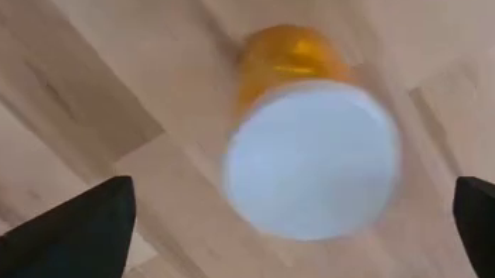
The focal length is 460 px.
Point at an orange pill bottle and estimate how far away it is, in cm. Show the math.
Pixel: (309, 136)
Opposite edges: (239, 123), (399, 150)
Size in pixels = sqrt((399 - 239)^2 + (150 - 123)^2) = 162 px
Physical size: about 4.2 cm
Depth = focal length * physical size / size in pixels = 460 * 4.2 / 162 = 11.9 cm
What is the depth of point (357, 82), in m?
0.18
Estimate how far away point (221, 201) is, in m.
0.20
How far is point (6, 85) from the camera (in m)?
0.17
